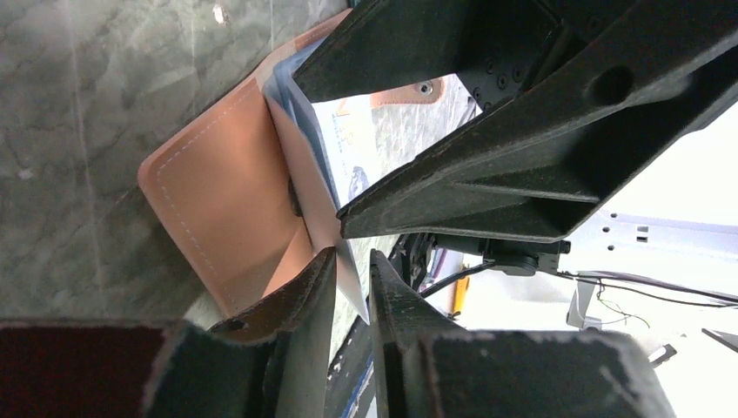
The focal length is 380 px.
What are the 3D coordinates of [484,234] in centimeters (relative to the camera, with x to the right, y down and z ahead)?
(4.0, 0.8, 12.9)

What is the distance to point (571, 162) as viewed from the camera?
0.390 ft

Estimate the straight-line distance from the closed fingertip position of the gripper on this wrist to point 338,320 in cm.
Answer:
12.9

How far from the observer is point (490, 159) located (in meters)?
0.106

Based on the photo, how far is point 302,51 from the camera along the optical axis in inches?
6.57

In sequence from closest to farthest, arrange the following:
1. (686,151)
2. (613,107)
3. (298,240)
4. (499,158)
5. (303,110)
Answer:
(613,107)
(499,158)
(303,110)
(298,240)
(686,151)

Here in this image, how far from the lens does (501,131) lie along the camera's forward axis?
0.096 metres

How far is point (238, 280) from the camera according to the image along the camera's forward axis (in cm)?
14.8

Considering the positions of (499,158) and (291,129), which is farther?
(291,129)

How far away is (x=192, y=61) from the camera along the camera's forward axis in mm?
118

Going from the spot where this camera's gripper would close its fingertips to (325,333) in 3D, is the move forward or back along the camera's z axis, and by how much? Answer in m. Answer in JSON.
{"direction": "back", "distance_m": 0.048}

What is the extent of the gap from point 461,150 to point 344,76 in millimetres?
72

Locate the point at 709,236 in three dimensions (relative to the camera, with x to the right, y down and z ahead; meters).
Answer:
(0.310, 0.023, 0.337)

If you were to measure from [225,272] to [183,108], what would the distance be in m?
0.060

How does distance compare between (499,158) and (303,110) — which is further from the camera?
(303,110)

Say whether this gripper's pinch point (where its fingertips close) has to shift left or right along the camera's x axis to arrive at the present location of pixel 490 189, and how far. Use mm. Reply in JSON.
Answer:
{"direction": "right", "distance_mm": 43}

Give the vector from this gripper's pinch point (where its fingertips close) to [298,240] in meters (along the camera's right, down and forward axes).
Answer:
(-0.028, -0.003, 0.034)

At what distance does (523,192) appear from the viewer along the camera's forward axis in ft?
0.375

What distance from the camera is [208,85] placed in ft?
0.411

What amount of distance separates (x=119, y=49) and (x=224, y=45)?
1.52 inches

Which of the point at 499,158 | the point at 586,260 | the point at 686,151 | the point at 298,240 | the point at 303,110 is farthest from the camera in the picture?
the point at 686,151

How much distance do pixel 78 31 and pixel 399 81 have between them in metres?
0.112

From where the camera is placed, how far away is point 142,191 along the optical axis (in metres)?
0.110

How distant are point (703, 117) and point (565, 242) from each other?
298mm

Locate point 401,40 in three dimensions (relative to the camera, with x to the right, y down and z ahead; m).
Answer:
(0.013, -0.067, 0.146)

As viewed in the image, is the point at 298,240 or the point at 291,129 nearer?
the point at 291,129

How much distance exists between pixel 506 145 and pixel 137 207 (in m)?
0.105
